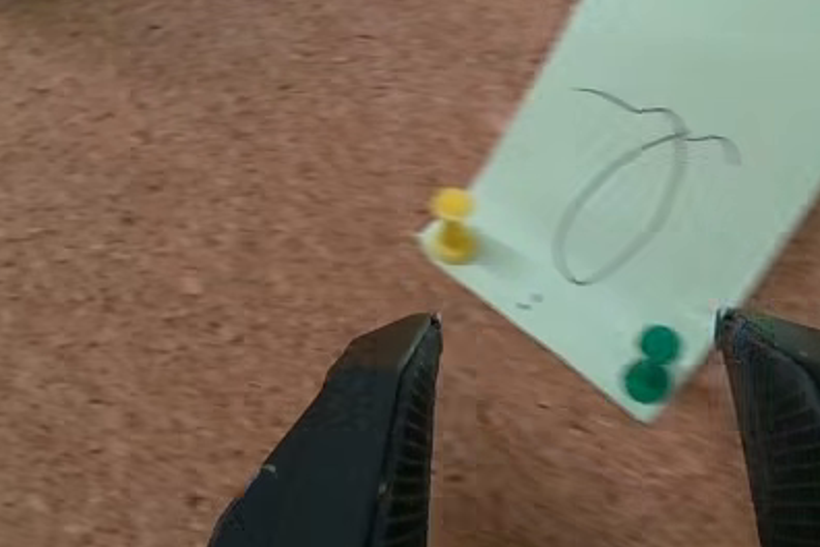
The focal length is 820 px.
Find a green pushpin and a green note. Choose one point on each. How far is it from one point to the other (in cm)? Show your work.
Green pushpin: at (645, 378), depth ≈ 12.5 cm
Green note: at (713, 77), depth ≈ 13.2 cm
Gap in the image plane ≈ 4.9 cm
Depth gap = 13.2 − 12.5 = 0.7 cm
Straight-line distance = √(gap in the image plane² + depth gap²) = √(4.9² + 0.7²) = 4.9 cm
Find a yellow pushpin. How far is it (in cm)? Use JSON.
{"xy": [452, 245], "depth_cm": 13.8}
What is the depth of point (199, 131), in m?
0.151
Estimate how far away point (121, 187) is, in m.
0.143
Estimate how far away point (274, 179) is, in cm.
14.6
